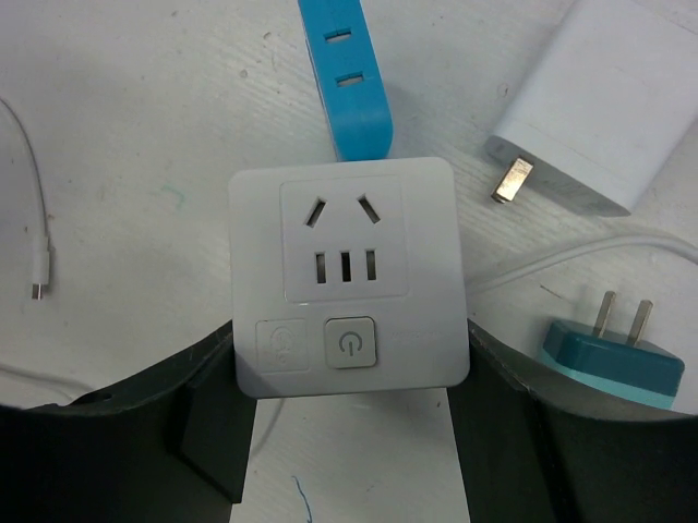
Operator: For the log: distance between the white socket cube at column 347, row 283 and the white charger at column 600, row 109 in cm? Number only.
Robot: 10.1
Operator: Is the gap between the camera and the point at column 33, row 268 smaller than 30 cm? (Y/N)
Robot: Y
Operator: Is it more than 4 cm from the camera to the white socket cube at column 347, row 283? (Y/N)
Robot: Y
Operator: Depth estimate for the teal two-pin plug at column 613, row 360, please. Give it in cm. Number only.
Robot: 14.6
